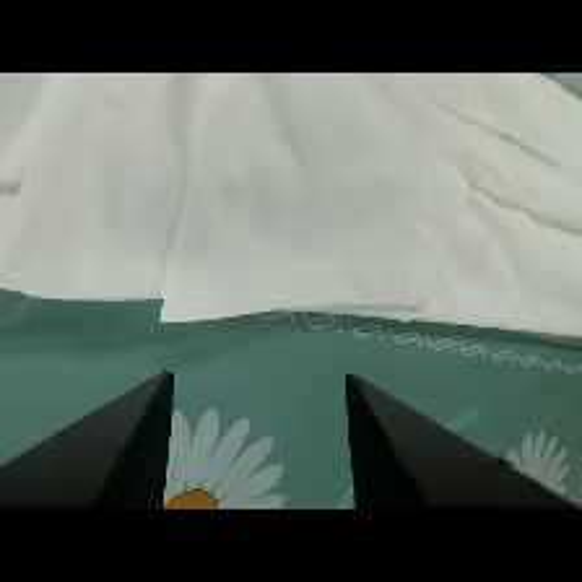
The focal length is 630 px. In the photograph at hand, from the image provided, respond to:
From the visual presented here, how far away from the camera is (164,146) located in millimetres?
275

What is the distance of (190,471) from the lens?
12.14 inches

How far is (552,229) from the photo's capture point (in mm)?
453

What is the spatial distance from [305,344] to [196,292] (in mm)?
74

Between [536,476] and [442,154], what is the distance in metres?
0.28

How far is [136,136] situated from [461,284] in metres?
0.23

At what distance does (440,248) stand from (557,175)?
0.13 meters

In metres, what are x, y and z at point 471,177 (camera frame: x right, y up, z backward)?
(0.126, 0.078, -0.394)

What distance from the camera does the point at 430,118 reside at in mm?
365

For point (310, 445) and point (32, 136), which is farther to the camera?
point (310, 445)

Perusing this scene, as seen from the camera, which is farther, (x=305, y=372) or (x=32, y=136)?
(x=305, y=372)

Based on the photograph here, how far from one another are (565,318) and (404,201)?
0.669 ft

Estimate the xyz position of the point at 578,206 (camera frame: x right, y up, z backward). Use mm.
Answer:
(230, 71, -467)

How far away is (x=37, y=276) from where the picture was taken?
253 millimetres

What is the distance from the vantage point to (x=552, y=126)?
0.43 meters

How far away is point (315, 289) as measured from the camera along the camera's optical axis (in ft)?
1.10

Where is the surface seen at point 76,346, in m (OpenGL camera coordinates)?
(-0.083, -0.020, -0.266)

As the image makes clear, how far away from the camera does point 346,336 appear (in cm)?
35.5

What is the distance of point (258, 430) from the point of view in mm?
328

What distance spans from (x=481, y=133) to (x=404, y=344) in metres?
0.14
